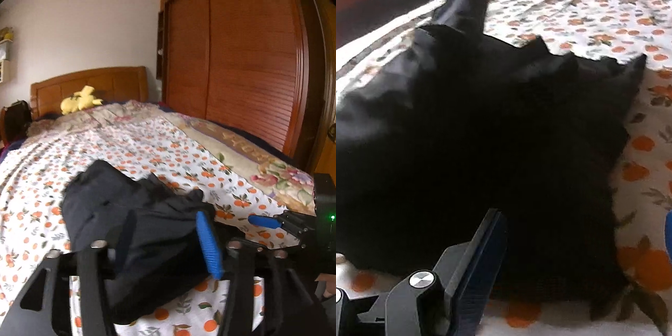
**Pick the nearer of the surface at column 487, row 271 and the surface at column 555, row 20. Tell me briefly.**
The closer one is the surface at column 487, row 271.

**Give me the depth of the surface at column 384, row 157. Tell me briefly.**
About 0.167 m from the camera.

**Checking: how far is the surface at column 384, row 157 from the surface at column 407, row 224? Tell me briefly.**
About 0.040 m, straight-line.

**Could you tell me how far apart the surface at column 454, row 309 and the surface at column 555, row 20 really are? Tell me briefly.**
Approximately 0.647 m.

